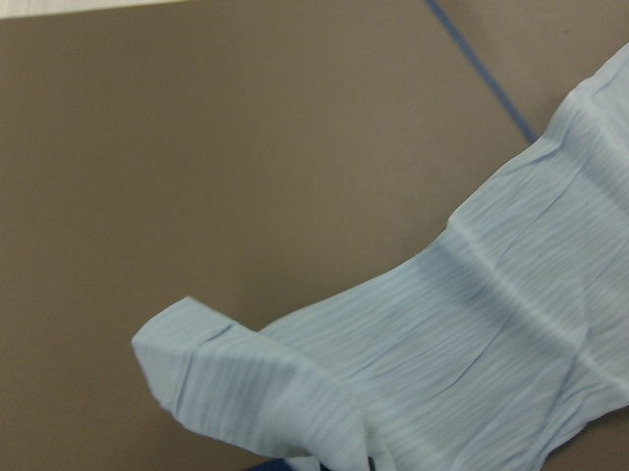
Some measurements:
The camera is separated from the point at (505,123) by 37.4 centimetres.
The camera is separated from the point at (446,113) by 37.4 centimetres.
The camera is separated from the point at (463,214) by 31.7 centimetres.
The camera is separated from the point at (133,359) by 24.5 centimetres.
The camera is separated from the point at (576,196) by 33.5 centimetres.
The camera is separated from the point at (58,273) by 26.7 centimetres.
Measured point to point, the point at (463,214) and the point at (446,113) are 10.3 centimetres apart.
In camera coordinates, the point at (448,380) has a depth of 25.3 centimetres.
